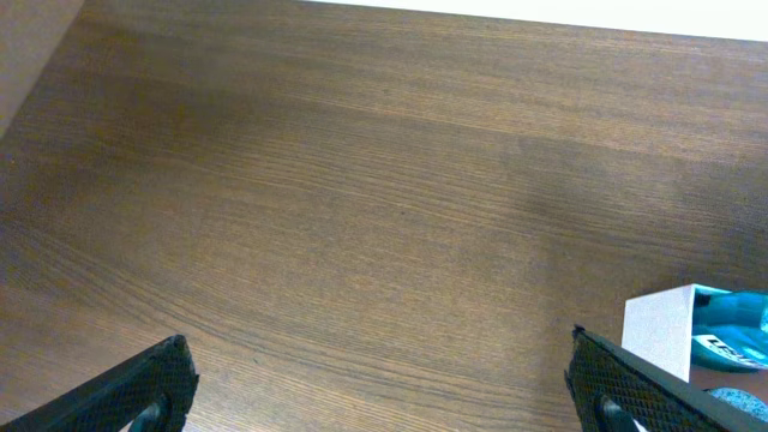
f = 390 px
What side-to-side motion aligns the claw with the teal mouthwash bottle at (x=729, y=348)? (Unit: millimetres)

right 203

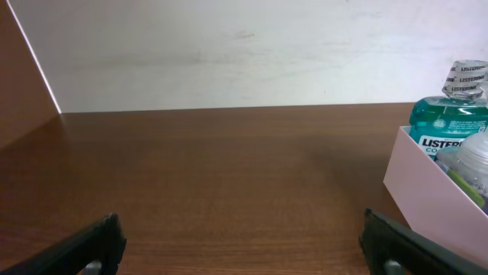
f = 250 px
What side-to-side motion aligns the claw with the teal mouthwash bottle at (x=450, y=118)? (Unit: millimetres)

right 221

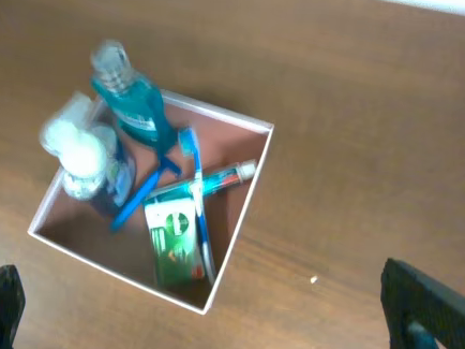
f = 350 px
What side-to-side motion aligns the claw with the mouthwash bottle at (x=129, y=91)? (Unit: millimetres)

left 58

